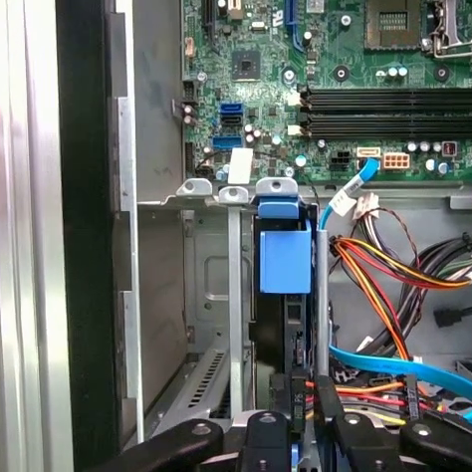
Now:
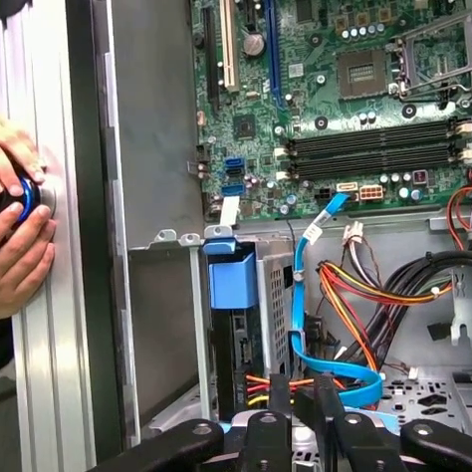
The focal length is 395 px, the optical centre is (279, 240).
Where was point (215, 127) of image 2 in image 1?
[207, 62]
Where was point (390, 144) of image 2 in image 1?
[420, 108]
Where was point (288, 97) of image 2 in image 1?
[307, 35]
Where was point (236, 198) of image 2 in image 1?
[248, 152]
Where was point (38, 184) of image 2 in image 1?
out of view
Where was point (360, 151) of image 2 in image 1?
[386, 113]
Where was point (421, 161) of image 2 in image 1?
[451, 132]
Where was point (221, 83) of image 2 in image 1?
[222, 4]
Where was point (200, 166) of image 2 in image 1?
[187, 109]
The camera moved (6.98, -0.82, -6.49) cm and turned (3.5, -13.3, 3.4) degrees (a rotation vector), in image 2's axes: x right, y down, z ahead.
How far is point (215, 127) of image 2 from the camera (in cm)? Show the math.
In image 1: (207, 62)
Lens distortion: small
Without the rotation = (207, 62) rotated by (-3.5, 13.3, -3.4) degrees = (291, 95)
Parallax in x = 291 - 215 = 76 px
Pixels from centre = 291 - 279 = 12 px
Depth = (focal length * move right - pixels from centre * move ahead) / parallax = (395 * 6.98 - 12 * (-6.49)) / 76 = (2757.1 - (-77.88)) / 76 = 2834.98 / 76 = 37.3 cm
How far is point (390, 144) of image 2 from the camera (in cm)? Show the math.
In image 1: (420, 108)
Lens distortion: small
Without the rotation = (420, 108) rotated by (-3.5, 13.3, -3.4) degrees = (522, 109)
Parallax in x = 522 - 390 = 132 px
Pixels from centre = 522 - 279 = 243 px
Depth = (focal length * move right - pixels from centre * move ahead) / parallax = (395 * 6.98 - 243 * (-6.49)) / 132 = (2757.1 - (-1577.07)) / 132 = 4334.17 / 132 = 32.8 cm
